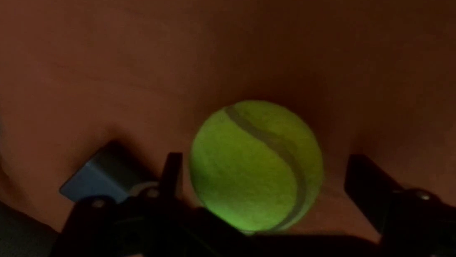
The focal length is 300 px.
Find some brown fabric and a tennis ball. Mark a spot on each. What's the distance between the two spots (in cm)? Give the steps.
Brown fabric: at (115, 58), depth: about 15.7 cm
Tennis ball: at (258, 163), depth: about 12.1 cm
Difference across the image: about 8.4 cm
Depth difference = 15.7 - 12.1 = 3.6 cm
Straight-line distance = sqrt(difference across the image^2 + depth difference^2) = sqrt(8.4^2 + 3.6^2) = 9.1 cm
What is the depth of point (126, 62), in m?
0.157
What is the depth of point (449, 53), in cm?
13.4
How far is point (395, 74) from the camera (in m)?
0.141
